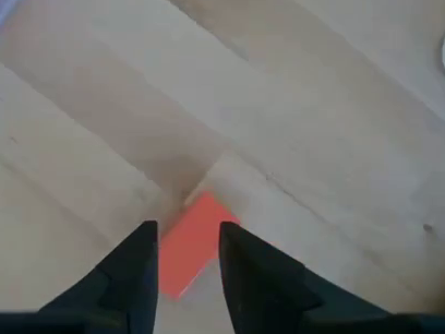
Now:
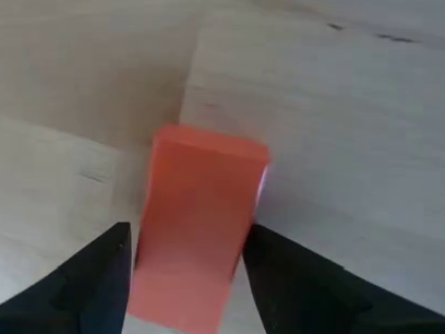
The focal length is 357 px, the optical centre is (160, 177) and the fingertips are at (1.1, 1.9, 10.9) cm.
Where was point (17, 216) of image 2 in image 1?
[85, 202]
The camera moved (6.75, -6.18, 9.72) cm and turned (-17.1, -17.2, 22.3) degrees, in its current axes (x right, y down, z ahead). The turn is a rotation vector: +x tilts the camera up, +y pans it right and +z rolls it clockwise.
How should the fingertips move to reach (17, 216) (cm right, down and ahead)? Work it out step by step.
Same point in image 1: (85, 202)
Lens distortion: small
Corrected for the turn = (85, 202) rotated by (17.1, 17.2, -22.3) degrees = (185, 102)
Shift in x = 185 - 17 = 168 px
Pixels from centre = 185 - 160 = 25 px
Depth = (focal length * move right - pixels from centre * move ahead) / shift = (357 * 6.75 - 25 * 9.72) / 168 = (2409.75 - 243) / 168 = 2166.75 / 168 = 12.9 cm
Right of the camera = (x - centre x) * depth / focal length = (17 - 160) * 12.9 / 357 = -5.2 cm
Down from the camera = (y - centre y) * depth / focal length = (216 - 177) * 12.9 / 357 = 1.4 cm
From the fingertips = (right, down, depth) - fingertips = (-5.2, 1.4, 12.9) - (1.1, 1.9, 10.9) = (-6.3, -0.5, 2.0) cm
Would closing now pinch that exact spot? no
